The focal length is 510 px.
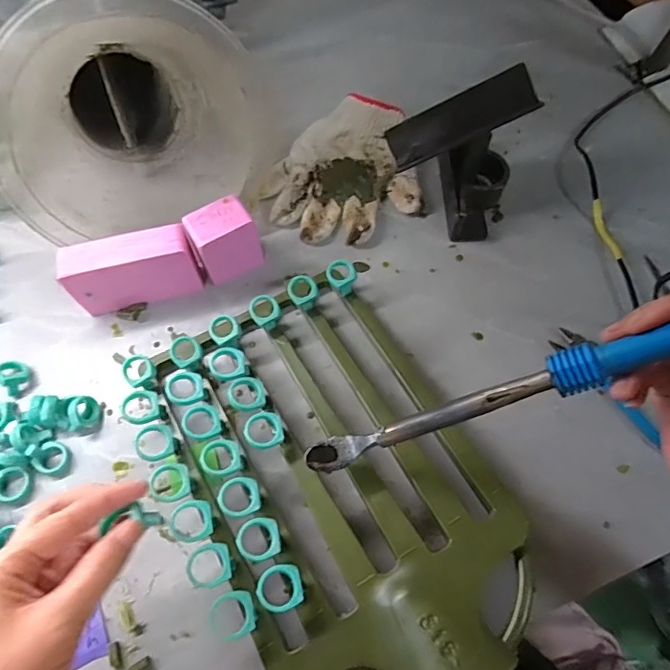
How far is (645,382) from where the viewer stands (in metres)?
0.318

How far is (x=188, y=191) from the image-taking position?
0.508m

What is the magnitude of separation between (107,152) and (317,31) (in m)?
0.373

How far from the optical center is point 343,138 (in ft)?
1.862

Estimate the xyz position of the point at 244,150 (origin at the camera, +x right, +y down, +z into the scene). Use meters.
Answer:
(-0.082, -0.168, 0.464)

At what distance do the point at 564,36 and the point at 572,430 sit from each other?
523mm

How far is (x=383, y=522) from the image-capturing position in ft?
1.183

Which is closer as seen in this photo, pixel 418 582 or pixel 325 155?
pixel 418 582

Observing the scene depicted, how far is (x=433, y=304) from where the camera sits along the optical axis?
480 millimetres

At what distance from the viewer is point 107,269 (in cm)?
42.8

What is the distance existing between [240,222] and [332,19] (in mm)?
456

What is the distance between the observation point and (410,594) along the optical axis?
334 millimetres

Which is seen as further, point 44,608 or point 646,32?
point 646,32

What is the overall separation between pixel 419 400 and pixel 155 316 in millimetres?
257

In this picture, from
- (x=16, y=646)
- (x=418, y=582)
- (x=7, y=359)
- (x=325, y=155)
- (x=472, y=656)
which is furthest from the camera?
(x=325, y=155)

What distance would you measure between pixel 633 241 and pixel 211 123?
1.441 feet

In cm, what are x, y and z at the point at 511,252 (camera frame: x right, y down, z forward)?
(17.7, -8.2, 51.0)

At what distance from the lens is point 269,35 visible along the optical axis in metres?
0.684

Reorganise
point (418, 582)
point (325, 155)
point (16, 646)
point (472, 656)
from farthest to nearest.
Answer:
1. point (325, 155)
2. point (418, 582)
3. point (472, 656)
4. point (16, 646)

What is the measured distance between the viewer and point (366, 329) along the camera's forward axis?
1.493 feet

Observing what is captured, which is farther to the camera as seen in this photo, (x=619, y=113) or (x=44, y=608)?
(x=619, y=113)

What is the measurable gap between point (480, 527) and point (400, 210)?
1.036 feet

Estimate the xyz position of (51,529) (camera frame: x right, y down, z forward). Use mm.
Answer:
(-157, 108, 281)
